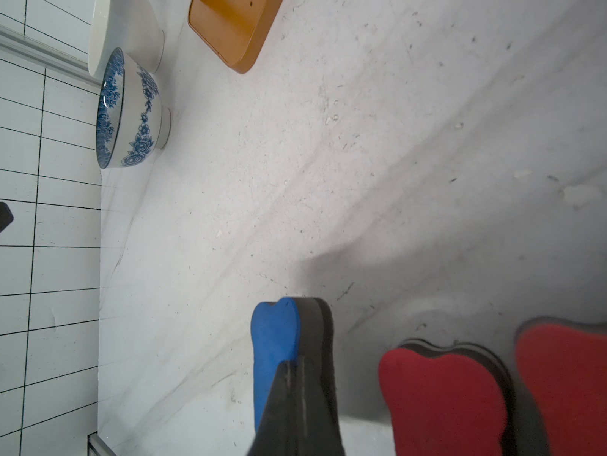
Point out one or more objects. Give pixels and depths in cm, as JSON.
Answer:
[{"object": "blue eraser", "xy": [275, 335], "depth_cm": 9.9}]

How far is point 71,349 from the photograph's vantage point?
47.0 centimetres

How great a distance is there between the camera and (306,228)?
15.2 cm

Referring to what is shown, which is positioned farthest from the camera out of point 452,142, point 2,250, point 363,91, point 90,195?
point 90,195

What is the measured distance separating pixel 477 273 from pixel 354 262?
0.169ft

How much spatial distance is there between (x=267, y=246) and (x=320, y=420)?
0.383ft

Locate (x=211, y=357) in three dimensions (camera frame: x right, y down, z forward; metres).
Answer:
(-0.077, 0.100, 0.210)

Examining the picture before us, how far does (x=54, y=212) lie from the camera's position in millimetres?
503

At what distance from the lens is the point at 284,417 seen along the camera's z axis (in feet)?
0.218

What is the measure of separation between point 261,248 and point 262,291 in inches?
1.07

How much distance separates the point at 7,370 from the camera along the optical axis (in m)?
0.406

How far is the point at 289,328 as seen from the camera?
0.304ft

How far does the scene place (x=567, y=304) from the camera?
82mm

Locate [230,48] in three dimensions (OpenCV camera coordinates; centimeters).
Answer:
(-5.9, -13.6, 20.5)

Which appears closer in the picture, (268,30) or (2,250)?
(268,30)

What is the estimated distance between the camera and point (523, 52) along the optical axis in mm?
92

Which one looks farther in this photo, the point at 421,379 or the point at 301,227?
the point at 301,227

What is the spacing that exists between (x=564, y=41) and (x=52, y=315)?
70.6 cm
